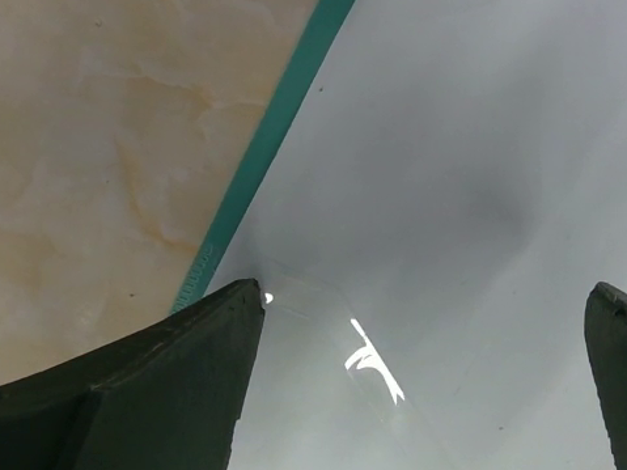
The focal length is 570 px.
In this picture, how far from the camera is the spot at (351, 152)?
15.0 centimetres.
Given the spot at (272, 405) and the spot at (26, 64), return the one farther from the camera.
The spot at (272, 405).
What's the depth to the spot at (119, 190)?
14.6 centimetres.
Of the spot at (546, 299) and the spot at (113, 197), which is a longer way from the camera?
The spot at (546, 299).
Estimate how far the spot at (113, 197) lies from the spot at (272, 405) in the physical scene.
7.3 centimetres.
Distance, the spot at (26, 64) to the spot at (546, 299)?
15.2 centimetres.
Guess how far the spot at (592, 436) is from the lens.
19.2 centimetres.
